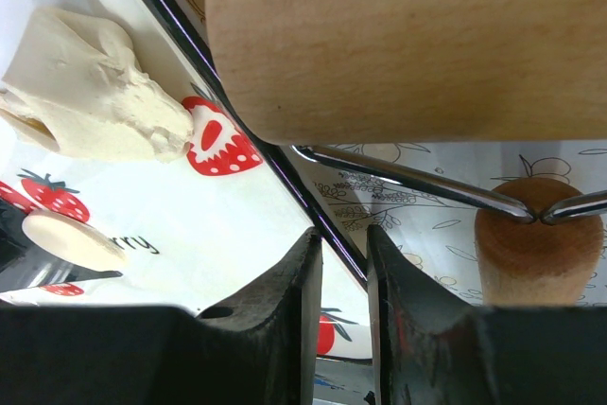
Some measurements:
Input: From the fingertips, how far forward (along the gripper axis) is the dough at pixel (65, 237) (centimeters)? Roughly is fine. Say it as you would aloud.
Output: Four centimetres
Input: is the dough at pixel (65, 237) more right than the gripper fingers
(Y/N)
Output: N
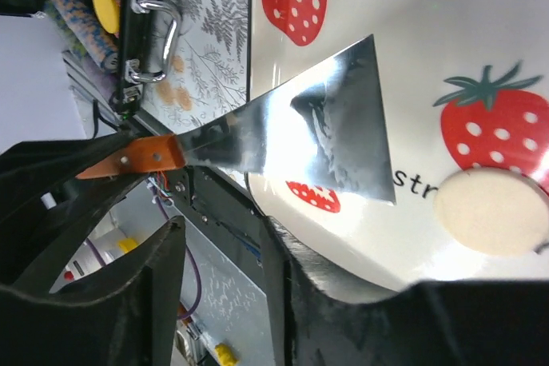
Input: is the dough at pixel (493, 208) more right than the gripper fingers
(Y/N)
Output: Y
